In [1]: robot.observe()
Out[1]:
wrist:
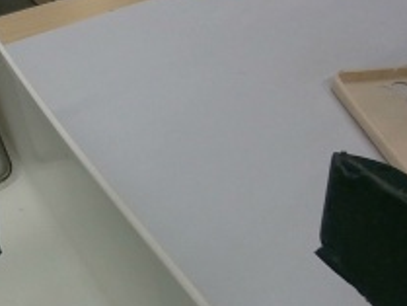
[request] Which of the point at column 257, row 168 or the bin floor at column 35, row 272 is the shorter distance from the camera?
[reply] The bin floor at column 35, row 272 is closer.
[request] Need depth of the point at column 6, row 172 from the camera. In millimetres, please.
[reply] About 258 millimetres from the camera.
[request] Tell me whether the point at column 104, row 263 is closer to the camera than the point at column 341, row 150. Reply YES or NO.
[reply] YES
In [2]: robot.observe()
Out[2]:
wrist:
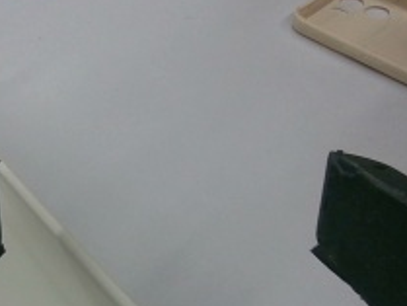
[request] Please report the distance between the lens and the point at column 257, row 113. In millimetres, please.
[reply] Estimated at 278 millimetres.
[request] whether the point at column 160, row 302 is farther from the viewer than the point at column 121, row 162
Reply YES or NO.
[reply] NO
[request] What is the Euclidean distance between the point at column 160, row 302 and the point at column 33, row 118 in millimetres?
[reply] Close to 147 millimetres.
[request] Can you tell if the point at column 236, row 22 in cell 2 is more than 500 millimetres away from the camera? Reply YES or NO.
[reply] NO
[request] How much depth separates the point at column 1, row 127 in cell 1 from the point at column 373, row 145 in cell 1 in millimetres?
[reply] 74 millimetres.
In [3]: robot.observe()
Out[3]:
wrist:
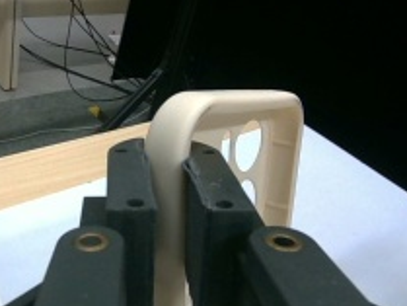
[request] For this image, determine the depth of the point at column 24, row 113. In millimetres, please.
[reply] 1627 millimetres, roughly.
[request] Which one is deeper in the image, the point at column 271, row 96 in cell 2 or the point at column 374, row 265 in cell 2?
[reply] The point at column 271, row 96 in cell 2, I'd say.
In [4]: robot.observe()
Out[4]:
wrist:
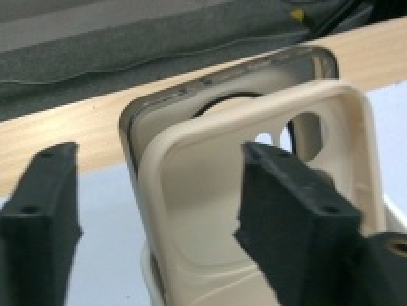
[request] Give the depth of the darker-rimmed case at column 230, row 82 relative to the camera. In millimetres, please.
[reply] The depth is 139 millimetres.
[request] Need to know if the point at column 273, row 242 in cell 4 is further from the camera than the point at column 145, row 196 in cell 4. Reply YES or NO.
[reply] NO
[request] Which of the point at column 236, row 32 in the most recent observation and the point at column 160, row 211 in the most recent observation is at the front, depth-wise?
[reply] The point at column 160, row 211 in the most recent observation is closer to the camera.
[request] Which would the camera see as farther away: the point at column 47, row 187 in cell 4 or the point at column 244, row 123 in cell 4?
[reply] The point at column 244, row 123 in cell 4 is the more distant one.
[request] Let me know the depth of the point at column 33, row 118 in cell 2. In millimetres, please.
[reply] Around 264 millimetres.
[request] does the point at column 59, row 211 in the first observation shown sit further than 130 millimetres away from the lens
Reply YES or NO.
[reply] YES
